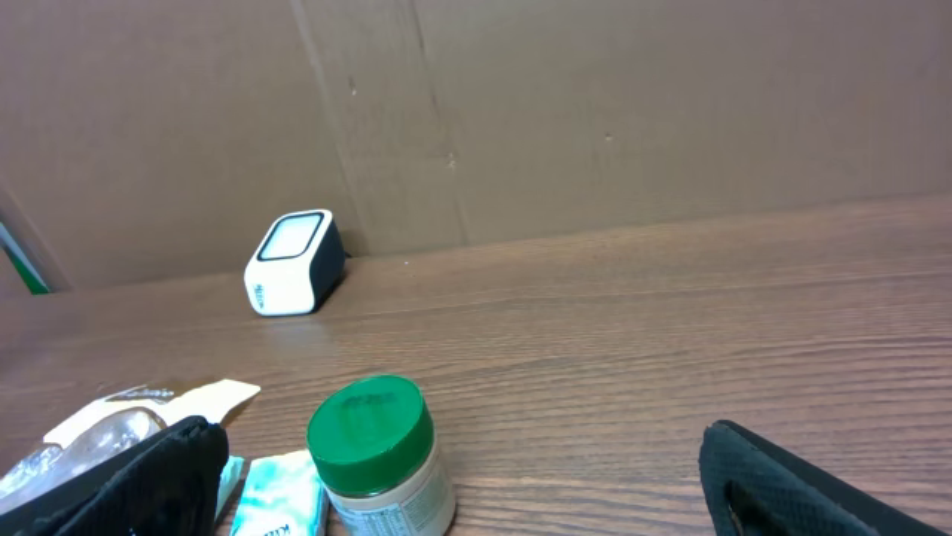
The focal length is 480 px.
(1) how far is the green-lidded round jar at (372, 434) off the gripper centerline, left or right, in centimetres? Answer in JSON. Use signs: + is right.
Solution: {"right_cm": -5.2}
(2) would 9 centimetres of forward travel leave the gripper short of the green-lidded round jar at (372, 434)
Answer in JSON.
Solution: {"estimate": true}
